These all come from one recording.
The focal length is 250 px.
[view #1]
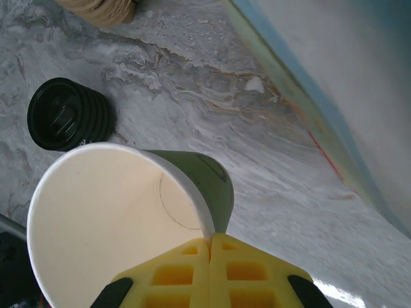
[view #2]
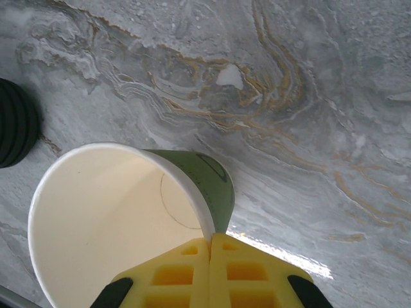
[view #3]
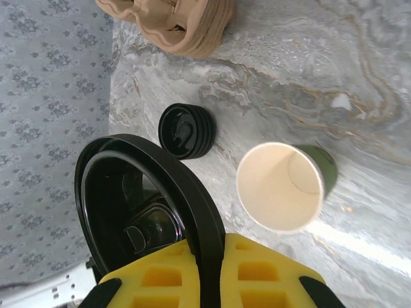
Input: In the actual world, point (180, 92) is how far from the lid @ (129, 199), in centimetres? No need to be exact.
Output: 35 cm or so.
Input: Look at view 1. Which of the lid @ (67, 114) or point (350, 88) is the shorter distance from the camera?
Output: I'd say point (350, 88).
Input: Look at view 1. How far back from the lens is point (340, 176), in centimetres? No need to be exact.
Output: 25 cm or so.
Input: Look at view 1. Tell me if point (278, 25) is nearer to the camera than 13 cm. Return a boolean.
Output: false
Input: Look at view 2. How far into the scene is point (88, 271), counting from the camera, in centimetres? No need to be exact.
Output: 12 cm or so.
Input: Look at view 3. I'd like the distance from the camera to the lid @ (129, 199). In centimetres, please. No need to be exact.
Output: I'd estimate 14 cm.
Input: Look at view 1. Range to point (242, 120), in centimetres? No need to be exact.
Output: Point (242, 120) sits about 29 cm away.
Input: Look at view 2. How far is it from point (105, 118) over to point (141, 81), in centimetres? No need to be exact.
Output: I get 5 cm.
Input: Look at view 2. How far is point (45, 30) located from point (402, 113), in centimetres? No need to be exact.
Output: The distance is about 31 cm.
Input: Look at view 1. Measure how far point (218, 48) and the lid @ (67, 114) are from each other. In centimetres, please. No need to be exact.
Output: 21 cm
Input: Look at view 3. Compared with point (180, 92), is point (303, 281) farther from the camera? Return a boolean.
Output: false
